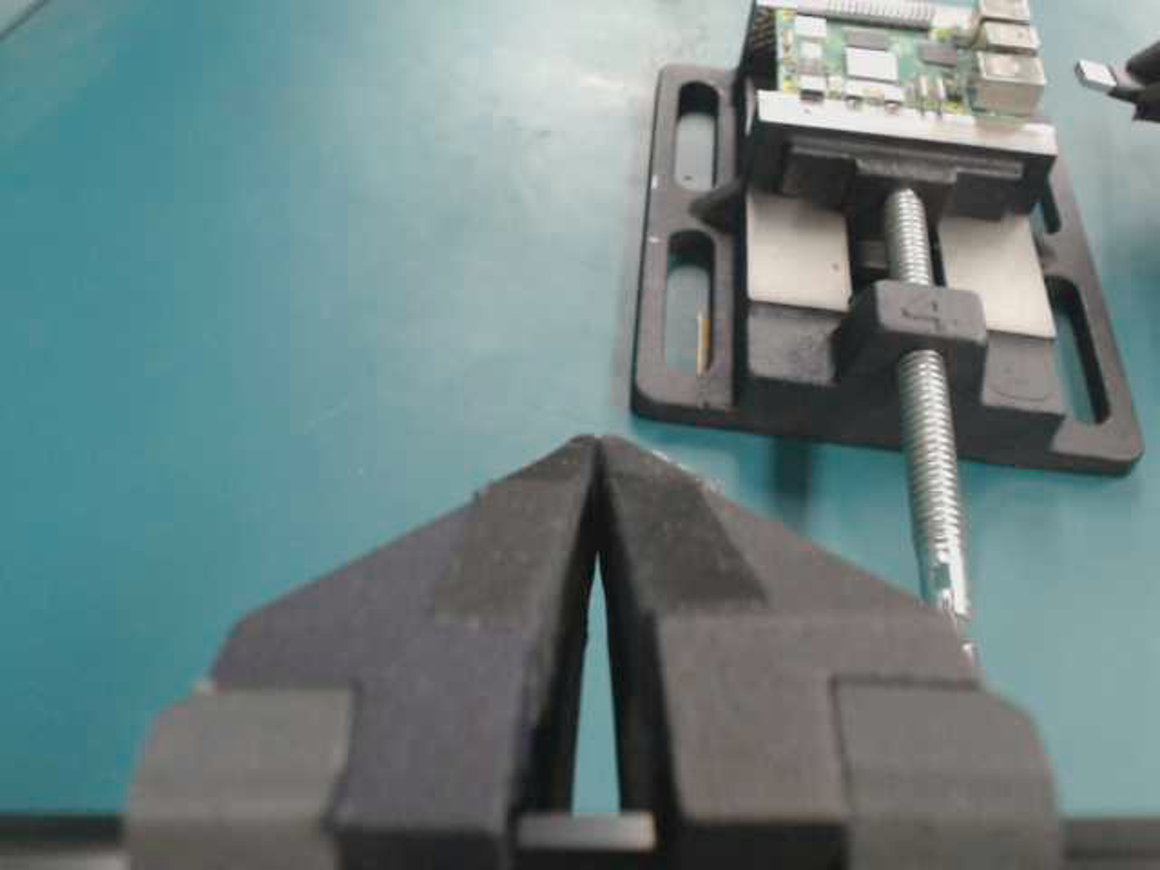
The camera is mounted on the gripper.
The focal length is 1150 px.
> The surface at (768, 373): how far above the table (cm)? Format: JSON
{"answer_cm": 2.7}
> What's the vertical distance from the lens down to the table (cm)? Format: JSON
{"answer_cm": 28.1}
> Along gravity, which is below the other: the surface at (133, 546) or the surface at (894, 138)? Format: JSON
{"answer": "surface at (133, 546)"}
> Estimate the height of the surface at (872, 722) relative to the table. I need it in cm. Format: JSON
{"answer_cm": 22.6}
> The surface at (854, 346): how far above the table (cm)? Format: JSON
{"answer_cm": 3.9}
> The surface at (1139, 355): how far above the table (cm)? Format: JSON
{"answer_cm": 0.0}
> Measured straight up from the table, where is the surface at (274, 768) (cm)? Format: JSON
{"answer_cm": 22.4}
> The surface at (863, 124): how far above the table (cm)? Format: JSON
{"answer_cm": 5.6}
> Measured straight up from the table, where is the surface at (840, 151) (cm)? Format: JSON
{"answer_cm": 5.0}
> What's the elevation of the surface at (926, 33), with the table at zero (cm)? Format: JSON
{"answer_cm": 5.7}
